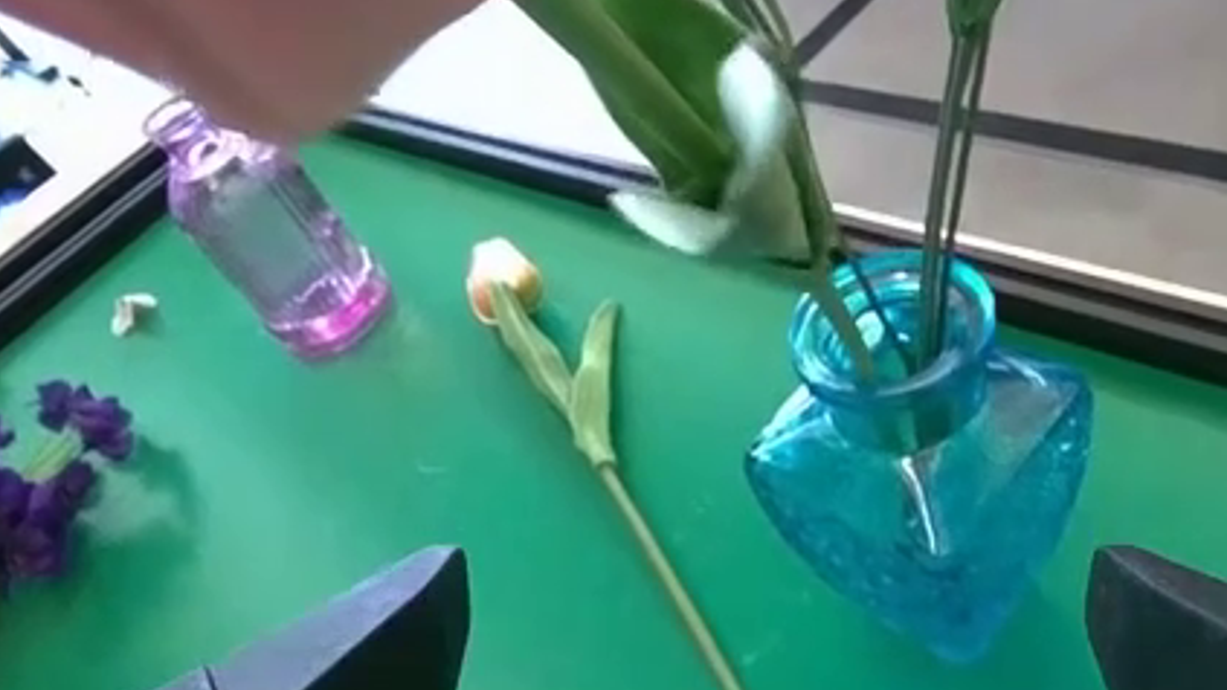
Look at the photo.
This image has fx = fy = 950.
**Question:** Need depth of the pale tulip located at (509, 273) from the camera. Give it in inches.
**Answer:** Close to 17 in.

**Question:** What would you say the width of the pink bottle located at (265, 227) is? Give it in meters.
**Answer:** About 0.06 m across.

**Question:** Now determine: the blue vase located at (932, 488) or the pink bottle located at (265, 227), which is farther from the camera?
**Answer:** The pink bottle is further away.

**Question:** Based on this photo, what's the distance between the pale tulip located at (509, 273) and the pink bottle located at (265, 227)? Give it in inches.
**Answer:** It comes to 4 in.

